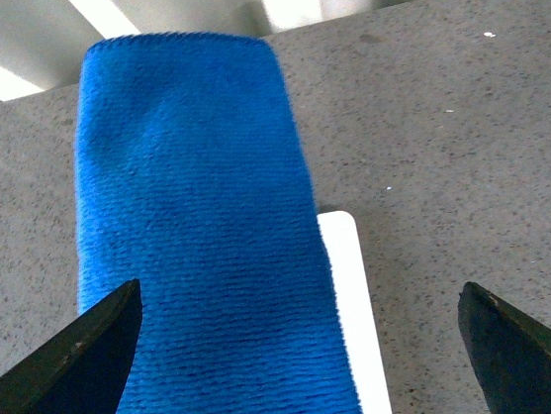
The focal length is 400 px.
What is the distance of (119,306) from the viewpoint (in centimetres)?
8.5

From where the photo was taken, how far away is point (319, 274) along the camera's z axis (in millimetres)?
140

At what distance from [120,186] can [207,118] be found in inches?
1.66

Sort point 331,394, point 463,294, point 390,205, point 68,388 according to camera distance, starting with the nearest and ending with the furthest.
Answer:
point 68,388 < point 463,294 < point 331,394 < point 390,205

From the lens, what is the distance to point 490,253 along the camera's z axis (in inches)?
10.41

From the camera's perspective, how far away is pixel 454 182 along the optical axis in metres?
0.283

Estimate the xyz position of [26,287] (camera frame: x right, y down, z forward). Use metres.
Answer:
(-0.214, 0.069, 0.328)

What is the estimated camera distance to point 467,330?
0.322 ft

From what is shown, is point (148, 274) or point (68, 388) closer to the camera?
point (68, 388)

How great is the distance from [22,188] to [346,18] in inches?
13.07

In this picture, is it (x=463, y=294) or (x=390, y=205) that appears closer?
(x=463, y=294)

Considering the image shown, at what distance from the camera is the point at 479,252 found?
0.266 meters

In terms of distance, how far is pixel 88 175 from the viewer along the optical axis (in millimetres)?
146

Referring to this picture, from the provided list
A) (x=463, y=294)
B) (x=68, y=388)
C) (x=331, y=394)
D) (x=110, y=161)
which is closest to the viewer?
(x=68, y=388)

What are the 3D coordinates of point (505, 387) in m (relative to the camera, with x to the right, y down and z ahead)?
(0.049, 0.039, 0.085)

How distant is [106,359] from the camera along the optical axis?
0.259 feet

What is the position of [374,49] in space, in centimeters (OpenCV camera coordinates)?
(8.1, -12.9, 32.7)

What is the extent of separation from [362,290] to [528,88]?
0.191 meters

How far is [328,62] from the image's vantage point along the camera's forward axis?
0.332 metres

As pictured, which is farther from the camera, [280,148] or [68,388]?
[280,148]

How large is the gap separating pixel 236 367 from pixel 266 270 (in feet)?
0.108

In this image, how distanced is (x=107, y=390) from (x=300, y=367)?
0.064 meters

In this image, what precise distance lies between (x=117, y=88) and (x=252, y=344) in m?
0.110
